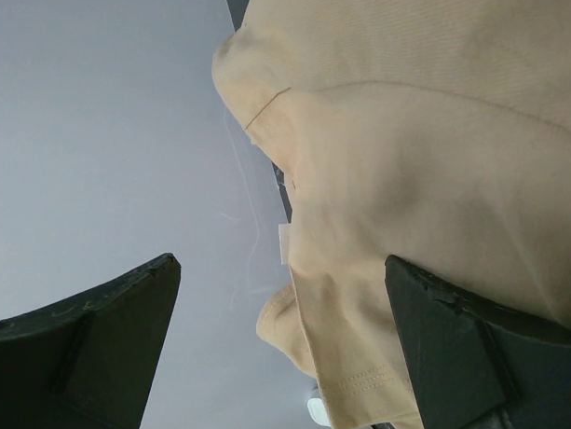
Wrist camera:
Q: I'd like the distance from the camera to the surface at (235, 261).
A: 31.4 centimeters.
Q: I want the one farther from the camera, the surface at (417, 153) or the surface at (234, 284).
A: The surface at (234, 284).
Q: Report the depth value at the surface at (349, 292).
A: 16.1 centimeters.
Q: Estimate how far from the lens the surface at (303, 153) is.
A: 16.3 centimeters.
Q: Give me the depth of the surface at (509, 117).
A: 8.8 centimeters.
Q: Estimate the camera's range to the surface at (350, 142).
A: 13.4 centimeters.
